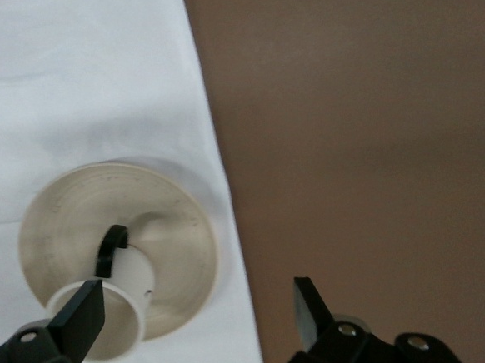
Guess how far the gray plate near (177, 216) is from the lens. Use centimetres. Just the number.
38.0
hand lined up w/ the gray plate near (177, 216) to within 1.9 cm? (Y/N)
N.
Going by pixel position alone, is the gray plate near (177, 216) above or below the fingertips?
Above.
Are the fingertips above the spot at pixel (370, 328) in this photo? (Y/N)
Y.
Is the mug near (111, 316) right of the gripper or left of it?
left
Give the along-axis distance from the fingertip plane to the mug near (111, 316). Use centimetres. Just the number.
21.3
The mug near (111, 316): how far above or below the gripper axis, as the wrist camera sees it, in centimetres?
down: 14.9
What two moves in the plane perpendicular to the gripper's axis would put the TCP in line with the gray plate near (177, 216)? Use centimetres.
left: 3.7, down: 2.4
